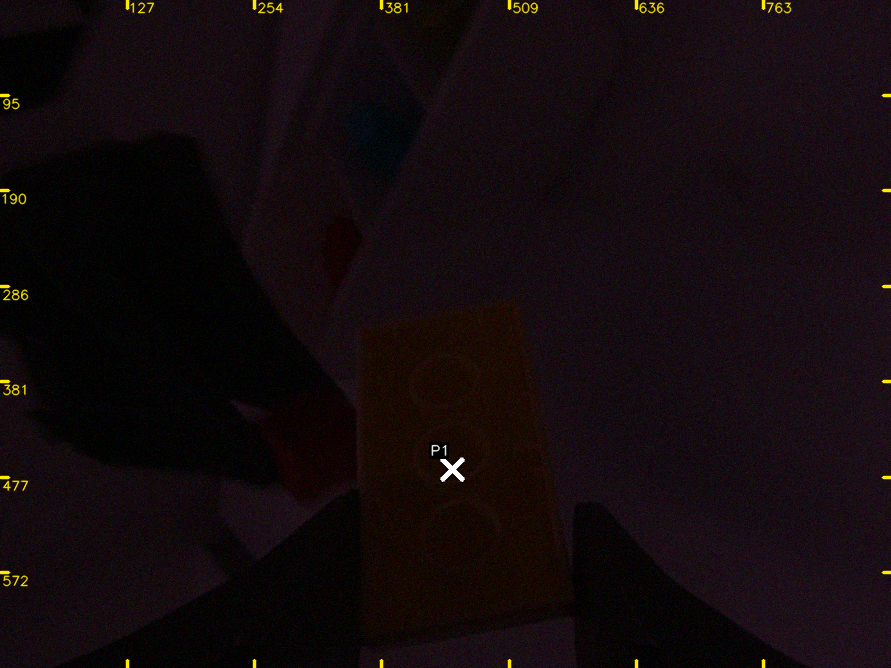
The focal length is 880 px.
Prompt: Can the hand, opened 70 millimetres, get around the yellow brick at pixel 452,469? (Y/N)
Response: Y

